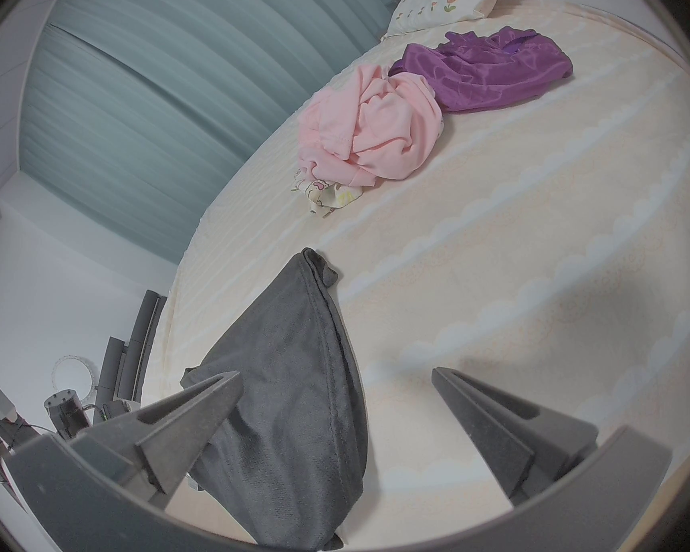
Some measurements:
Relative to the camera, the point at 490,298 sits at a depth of 12 centimeters.
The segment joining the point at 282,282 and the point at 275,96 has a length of 148 centimeters.
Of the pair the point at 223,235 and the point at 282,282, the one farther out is the point at 223,235.
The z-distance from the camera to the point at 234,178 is 108 centimeters.
